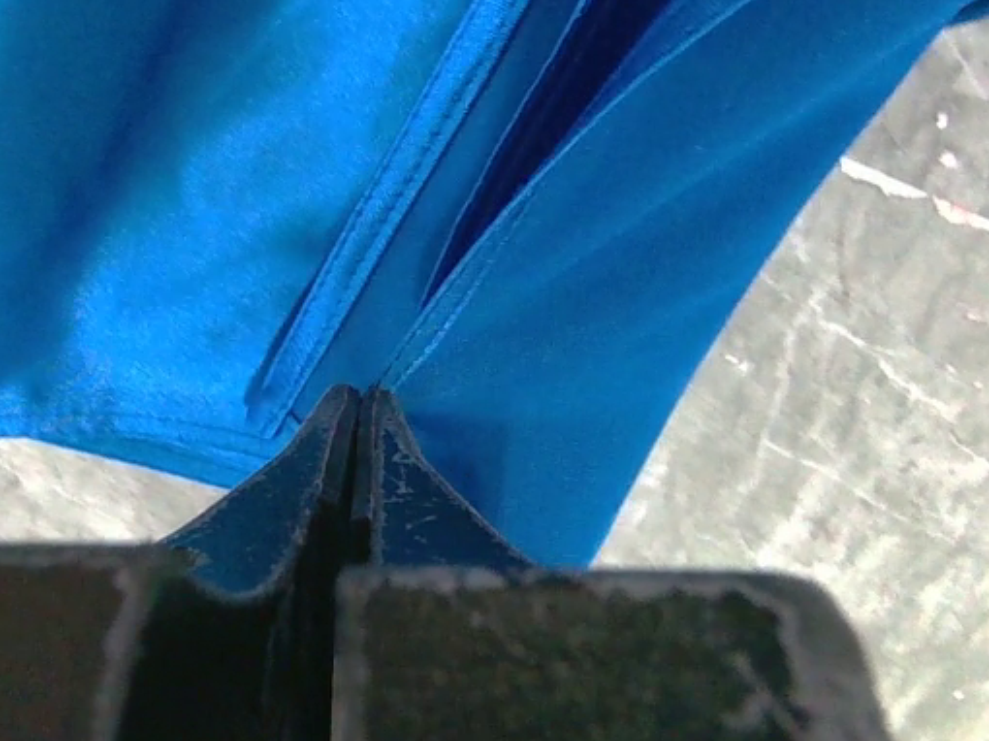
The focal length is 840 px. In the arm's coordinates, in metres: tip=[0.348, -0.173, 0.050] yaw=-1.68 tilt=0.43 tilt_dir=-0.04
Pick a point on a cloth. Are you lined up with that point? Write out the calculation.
Cloth: at (396, 105)
Where the gripper would land: (374, 318)
Gap right in the picture ≈ 0.004 m
Gap up in the picture ≈ 0.044 m
Picture right, in the arm's axes = (cos(yaw), sin(yaw)) = (cos(-1.68), sin(-1.68)) = (-0.109, -0.994)
Picture up, in the arm's axes = (-sin(yaw), cos(yaw)) = (0.994, -0.109)
Move = gap right × picture right + gap up × picture up = 0.004 × (-0.109, -0.994) + 0.044 × (0.994, -0.109) = (0.043, -0.009) m
Goal = tip + move = (0.348, -0.173) + (0.043, -0.009) = (0.391, -0.182) m
Length of the move = √(0.043² + (-0.009)²) = 0.044 m
Lined up (within 0.02 m)? 0.044 ≥ 0.02, so no
